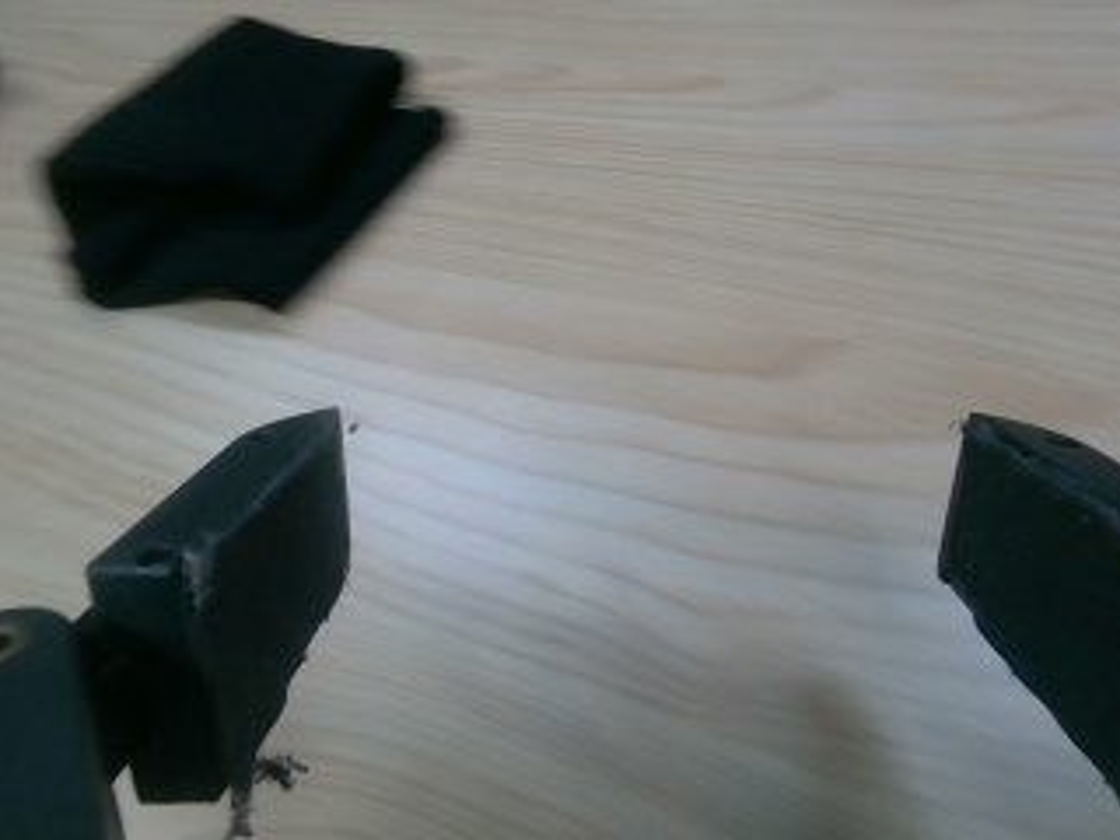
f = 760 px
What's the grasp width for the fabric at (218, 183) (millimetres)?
105 mm
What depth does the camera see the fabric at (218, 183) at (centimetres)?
19.1 cm
